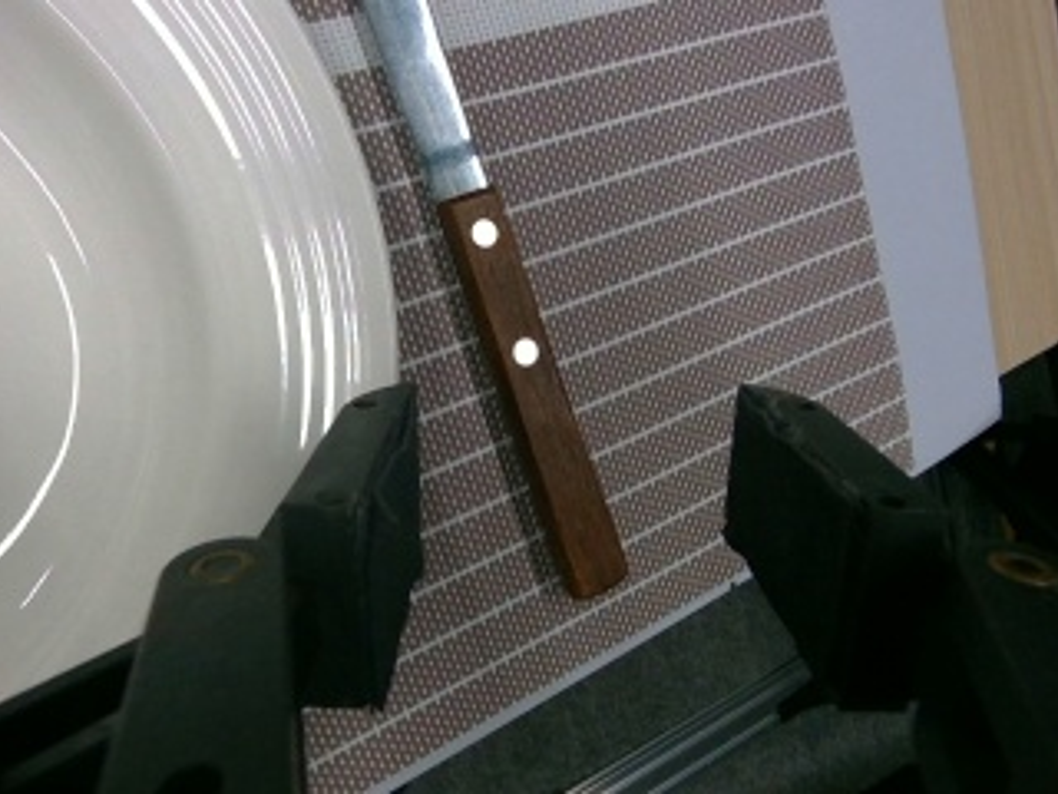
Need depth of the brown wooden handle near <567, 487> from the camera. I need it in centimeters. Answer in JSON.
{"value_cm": 16.8}
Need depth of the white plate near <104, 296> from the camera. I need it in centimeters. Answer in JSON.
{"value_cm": 12.7}
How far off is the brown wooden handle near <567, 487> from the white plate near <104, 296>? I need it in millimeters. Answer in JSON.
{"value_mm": 102}
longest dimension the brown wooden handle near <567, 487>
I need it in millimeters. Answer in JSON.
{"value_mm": 97}
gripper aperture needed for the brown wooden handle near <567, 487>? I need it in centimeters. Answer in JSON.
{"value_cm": 1.3}
